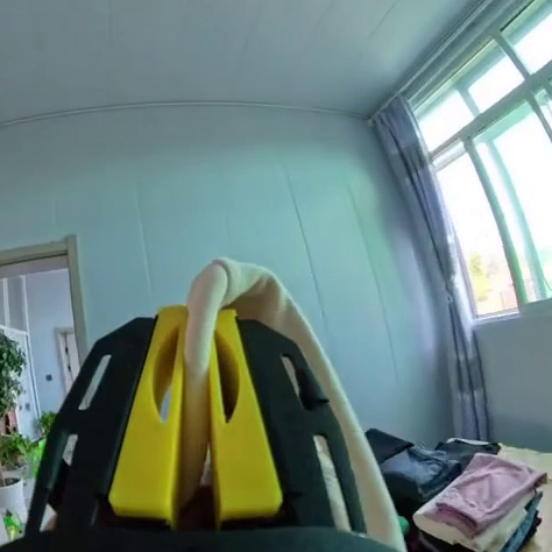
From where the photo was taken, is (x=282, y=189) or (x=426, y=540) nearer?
(x=426, y=540)

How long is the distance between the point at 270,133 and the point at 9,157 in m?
2.076

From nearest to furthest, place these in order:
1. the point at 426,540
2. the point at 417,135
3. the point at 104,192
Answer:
the point at 426,540 < the point at 104,192 < the point at 417,135

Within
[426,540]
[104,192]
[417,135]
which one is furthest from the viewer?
[417,135]

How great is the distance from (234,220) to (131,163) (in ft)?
2.814

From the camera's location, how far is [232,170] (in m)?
2.404

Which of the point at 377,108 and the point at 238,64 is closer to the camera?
the point at 238,64

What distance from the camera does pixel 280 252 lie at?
235.2cm

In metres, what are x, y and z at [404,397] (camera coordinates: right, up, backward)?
(1.071, -0.924, -2.464)

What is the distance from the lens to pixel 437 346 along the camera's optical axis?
2.670 m

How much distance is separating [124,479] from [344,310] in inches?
96.26

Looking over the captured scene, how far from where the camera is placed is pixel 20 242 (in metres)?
1.704

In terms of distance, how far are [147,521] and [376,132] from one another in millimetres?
3590

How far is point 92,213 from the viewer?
193.7 centimetres

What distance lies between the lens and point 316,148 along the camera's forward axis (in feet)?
9.135

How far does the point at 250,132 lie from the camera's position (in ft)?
8.502

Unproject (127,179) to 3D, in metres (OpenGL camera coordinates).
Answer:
(-1.002, 0.701, -2.089)

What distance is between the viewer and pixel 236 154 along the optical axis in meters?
2.466

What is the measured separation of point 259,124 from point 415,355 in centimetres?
228.0

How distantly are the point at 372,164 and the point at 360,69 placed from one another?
2.814ft

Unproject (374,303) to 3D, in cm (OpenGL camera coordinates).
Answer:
(77.5, -19.7, -255.0)

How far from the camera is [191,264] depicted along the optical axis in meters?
2.075

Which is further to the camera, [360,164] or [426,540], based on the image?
[360,164]
